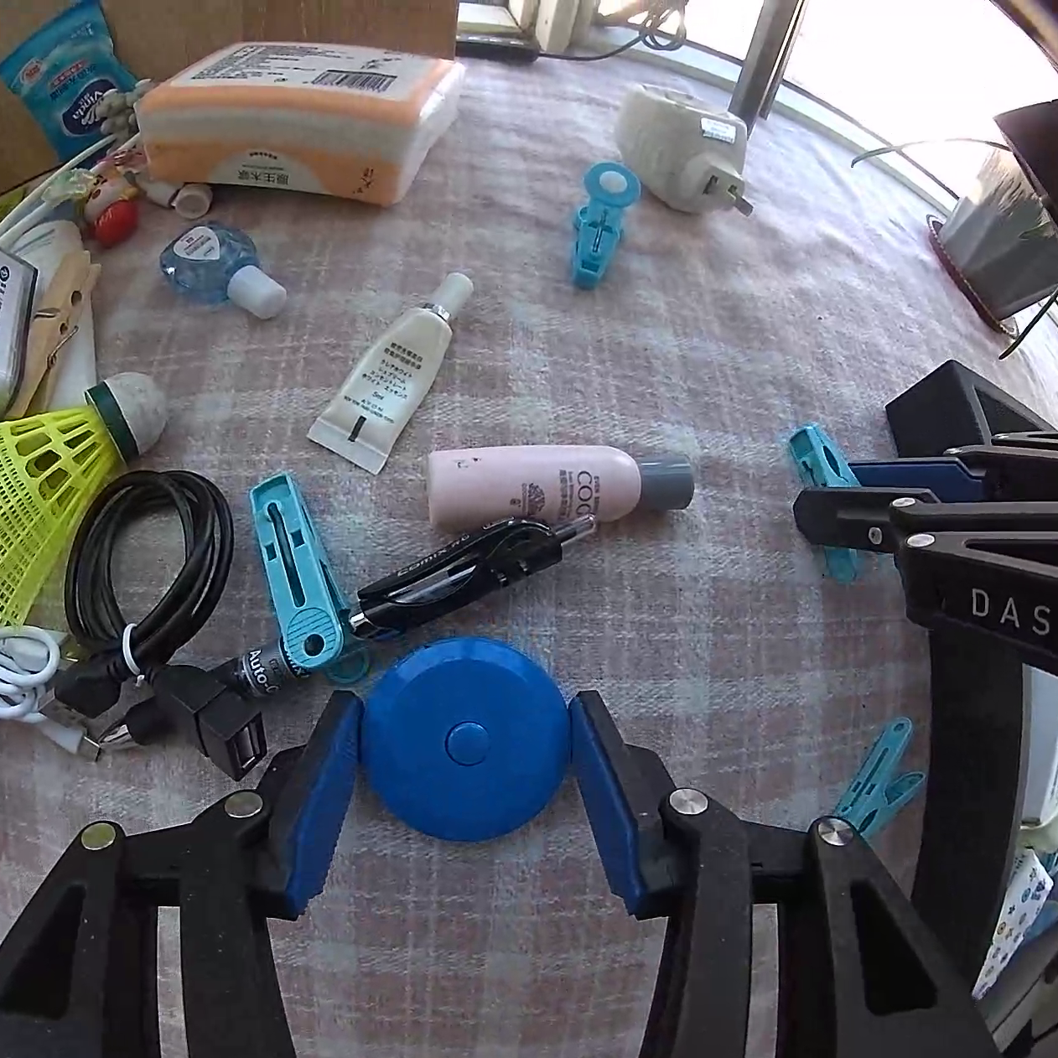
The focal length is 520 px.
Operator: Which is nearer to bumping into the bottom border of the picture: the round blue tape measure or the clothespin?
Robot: the round blue tape measure
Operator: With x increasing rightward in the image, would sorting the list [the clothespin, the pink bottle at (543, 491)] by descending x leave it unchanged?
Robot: yes
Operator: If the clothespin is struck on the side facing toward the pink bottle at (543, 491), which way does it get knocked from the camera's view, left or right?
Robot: right
